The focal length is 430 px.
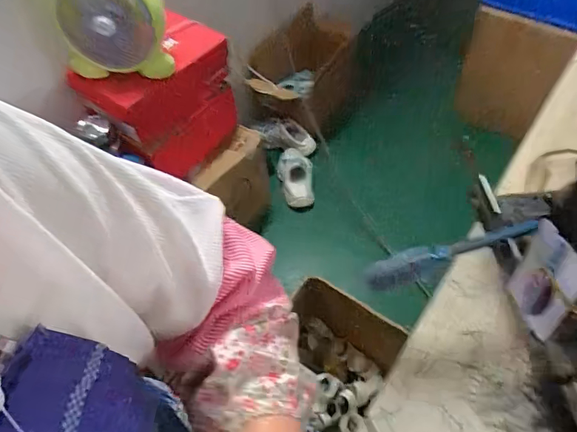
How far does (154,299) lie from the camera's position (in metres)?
0.25

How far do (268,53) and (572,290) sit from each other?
1.36 metres

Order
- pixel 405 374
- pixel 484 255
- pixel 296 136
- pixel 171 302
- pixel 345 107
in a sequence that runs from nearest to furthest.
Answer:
pixel 171 302 < pixel 405 374 < pixel 484 255 < pixel 345 107 < pixel 296 136

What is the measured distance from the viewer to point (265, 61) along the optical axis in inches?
59.81

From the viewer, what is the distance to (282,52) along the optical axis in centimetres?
143.5

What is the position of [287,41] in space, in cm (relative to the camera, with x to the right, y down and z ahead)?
(-0.4, -55.7, 138.2)

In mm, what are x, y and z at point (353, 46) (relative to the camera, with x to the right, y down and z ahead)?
(183, -473, 1209)

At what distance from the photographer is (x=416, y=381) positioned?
16.06 inches

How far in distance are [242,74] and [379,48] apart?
598mm

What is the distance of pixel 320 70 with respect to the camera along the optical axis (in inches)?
54.91

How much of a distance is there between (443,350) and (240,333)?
24.3 centimetres

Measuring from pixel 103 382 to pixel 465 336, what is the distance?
1.147ft

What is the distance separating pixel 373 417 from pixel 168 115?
89.4cm

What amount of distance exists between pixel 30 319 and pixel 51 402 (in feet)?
0.12

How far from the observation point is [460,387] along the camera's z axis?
0.40m

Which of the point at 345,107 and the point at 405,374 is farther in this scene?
the point at 345,107

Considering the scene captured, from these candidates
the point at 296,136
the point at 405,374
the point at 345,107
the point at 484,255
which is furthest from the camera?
the point at 296,136

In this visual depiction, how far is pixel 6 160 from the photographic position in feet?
0.56

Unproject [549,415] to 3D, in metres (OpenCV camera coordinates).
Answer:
(0.231, 0.176, 0.382)

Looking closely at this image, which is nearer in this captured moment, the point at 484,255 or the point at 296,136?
the point at 484,255

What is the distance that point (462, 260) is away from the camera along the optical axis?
0.47 metres

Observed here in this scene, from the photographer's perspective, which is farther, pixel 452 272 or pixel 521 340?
pixel 452 272

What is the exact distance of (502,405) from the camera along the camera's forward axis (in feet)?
1.28
